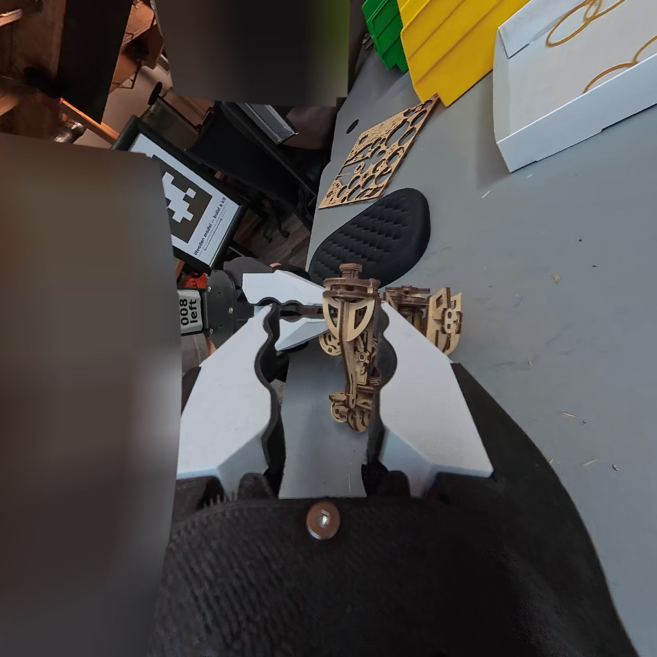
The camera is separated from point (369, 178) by 0.418 metres.
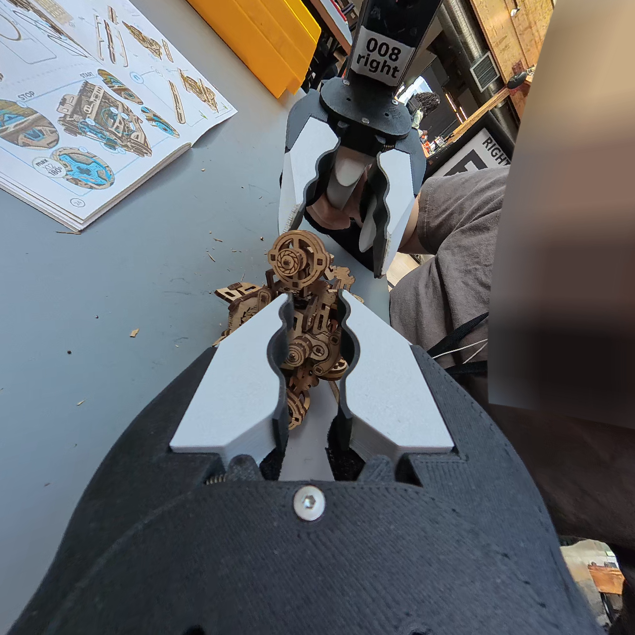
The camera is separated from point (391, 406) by 0.073 metres.
